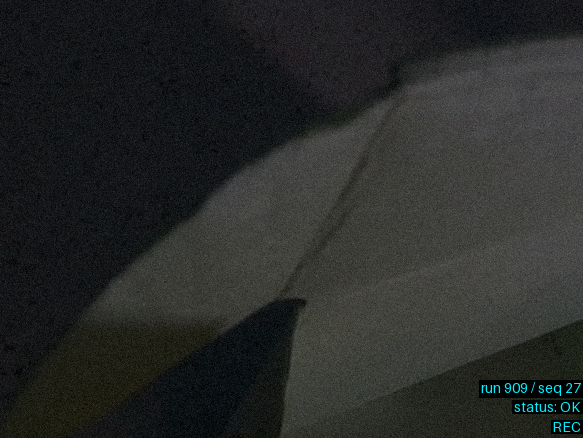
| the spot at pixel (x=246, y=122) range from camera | 0.229 m |
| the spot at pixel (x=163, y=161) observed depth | 0.216 m |
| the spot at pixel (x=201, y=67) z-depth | 0.227 m |
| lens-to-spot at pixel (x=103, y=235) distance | 0.204 m |
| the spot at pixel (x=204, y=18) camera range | 0.232 m |
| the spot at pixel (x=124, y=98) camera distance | 0.215 m |
